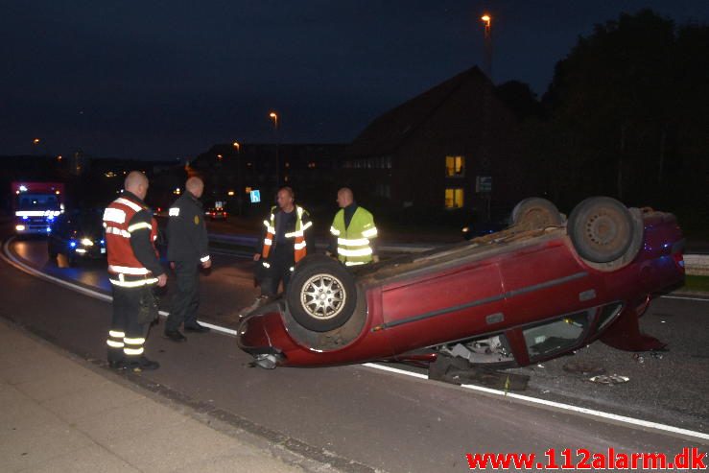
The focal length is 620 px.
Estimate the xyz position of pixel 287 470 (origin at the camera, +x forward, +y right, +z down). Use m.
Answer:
(4.05, -0.44, 1.52)

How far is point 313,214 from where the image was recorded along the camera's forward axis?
41.7 m

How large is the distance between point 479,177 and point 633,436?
1692 centimetres

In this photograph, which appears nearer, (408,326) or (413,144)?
(408,326)

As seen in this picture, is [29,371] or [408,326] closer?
[408,326]

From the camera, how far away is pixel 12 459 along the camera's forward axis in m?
4.28

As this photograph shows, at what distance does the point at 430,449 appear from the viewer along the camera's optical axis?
175 inches

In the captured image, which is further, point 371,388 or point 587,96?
point 587,96

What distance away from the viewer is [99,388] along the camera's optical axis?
5.69 m

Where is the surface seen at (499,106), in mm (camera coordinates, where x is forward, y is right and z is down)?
(42375, 9857, -8813)

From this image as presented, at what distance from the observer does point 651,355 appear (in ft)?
21.2

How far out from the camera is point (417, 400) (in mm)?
5449

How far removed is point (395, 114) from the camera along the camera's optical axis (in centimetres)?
4853

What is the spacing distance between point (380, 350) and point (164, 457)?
1934 millimetres

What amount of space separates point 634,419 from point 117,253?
16.3 ft

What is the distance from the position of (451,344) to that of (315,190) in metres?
41.3

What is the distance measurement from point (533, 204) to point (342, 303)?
8.24ft

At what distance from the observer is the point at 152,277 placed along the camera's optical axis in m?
6.40

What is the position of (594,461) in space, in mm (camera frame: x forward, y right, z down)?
(4230, 1629, 1531)

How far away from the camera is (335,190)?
45125 millimetres

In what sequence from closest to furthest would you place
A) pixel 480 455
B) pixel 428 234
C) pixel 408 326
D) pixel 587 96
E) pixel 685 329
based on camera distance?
pixel 480 455 → pixel 408 326 → pixel 685 329 → pixel 428 234 → pixel 587 96

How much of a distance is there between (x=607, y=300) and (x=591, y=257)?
44 cm

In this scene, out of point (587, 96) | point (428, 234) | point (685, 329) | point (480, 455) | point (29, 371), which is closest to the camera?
point (480, 455)
